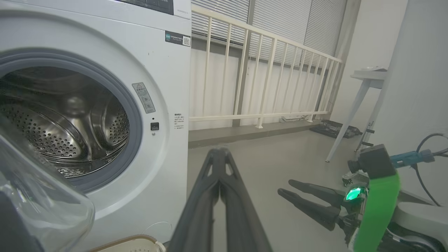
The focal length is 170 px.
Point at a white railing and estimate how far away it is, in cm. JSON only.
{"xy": [330, 63], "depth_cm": 193.9}
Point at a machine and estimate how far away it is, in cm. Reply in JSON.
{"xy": [95, 53], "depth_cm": 34.6}
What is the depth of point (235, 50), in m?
1.435
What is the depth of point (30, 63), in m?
0.298
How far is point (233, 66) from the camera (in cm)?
148.0
